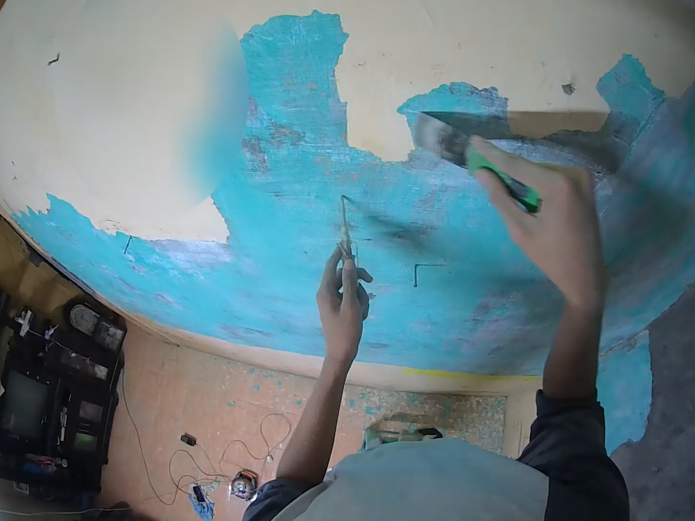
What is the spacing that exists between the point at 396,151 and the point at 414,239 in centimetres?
18.4

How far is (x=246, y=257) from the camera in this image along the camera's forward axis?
63.0cm

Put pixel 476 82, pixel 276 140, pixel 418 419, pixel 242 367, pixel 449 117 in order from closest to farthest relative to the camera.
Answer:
pixel 476 82 < pixel 449 117 < pixel 276 140 < pixel 418 419 < pixel 242 367

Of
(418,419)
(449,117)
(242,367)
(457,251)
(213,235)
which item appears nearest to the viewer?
(449,117)

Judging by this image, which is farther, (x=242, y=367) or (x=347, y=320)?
(x=242, y=367)

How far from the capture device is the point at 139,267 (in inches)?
32.76

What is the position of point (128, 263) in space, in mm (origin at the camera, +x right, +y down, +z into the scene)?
(-771, 8, 829)

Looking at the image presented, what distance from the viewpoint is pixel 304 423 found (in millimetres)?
371

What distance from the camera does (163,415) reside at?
1.866 metres

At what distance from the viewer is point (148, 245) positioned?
67.3 cm

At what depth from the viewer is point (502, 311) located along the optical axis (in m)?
0.659

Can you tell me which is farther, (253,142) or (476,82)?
(253,142)

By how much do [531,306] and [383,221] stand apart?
45.4 cm

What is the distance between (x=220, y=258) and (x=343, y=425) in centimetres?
169.9

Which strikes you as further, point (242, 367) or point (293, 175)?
point (242, 367)

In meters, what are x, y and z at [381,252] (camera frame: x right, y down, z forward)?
(0.062, -0.015, 0.532)

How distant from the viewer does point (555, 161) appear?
0.281m

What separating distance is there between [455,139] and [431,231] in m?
0.206

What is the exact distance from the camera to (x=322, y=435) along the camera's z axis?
0.374 meters

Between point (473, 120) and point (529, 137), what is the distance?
0.073 meters

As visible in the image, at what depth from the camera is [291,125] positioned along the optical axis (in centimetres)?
32.2

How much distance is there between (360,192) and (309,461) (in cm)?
40.4

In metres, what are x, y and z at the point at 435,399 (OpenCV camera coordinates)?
(0.645, 1.015, 1.908)
